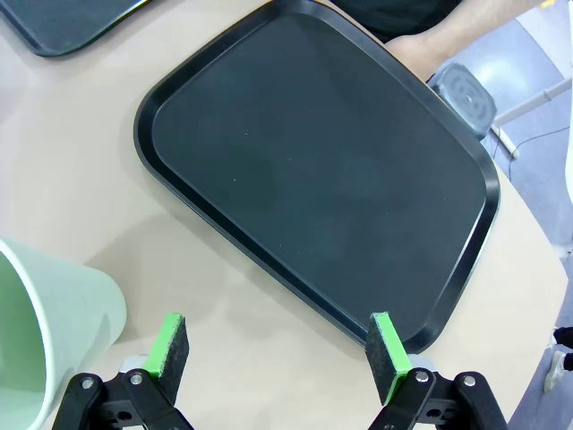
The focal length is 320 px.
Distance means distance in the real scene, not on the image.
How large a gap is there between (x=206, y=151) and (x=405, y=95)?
22.4cm

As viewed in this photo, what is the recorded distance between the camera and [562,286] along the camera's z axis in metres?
0.370

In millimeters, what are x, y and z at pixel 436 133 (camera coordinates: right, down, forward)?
(167, -101, 329)

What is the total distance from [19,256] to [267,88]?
0.257m

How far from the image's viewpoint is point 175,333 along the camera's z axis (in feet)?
0.367

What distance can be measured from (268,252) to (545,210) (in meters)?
2.103

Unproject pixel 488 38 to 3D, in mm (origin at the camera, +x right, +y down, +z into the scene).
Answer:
(1473, -1357, 1774)

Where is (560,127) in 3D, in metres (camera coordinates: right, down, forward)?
(2.121, -0.743, 1.796)

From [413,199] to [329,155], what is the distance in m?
0.096

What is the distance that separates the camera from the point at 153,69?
0.884 ft

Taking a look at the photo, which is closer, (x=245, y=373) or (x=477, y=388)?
(x=477, y=388)

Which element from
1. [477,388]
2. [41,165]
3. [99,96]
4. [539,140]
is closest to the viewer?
[477,388]

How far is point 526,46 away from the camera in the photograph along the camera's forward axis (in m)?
1.939

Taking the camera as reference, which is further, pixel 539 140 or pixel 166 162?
pixel 539 140

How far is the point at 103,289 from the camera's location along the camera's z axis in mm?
183

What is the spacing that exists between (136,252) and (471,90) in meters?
1.209

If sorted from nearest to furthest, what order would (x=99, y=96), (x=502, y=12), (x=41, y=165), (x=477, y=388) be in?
(x=477, y=388) < (x=41, y=165) < (x=99, y=96) < (x=502, y=12)

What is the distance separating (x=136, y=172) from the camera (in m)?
0.253

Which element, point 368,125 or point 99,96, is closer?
point 99,96

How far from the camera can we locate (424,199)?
31.1 centimetres

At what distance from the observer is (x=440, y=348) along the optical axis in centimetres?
29.8

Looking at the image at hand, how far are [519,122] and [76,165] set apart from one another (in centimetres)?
225.8

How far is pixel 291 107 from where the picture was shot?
29.2cm
